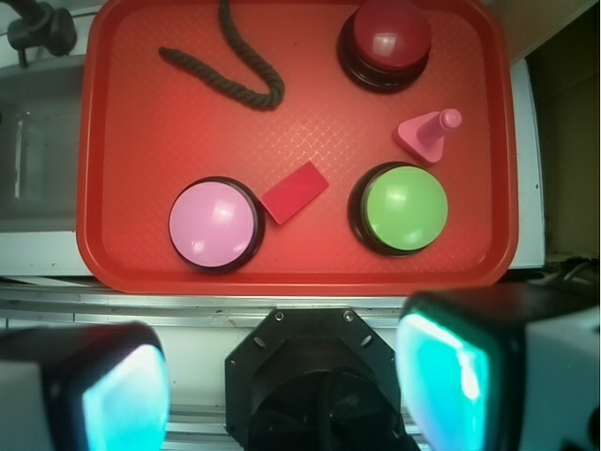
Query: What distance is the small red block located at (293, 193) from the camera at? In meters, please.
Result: 0.276 m.
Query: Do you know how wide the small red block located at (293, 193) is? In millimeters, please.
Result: 30 mm.
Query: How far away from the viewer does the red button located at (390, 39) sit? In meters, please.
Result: 0.259 m.
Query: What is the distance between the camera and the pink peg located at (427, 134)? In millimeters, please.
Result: 263 mm.
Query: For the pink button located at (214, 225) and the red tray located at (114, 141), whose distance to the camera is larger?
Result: The red tray.
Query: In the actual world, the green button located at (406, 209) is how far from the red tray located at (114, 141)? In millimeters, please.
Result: 273 mm.
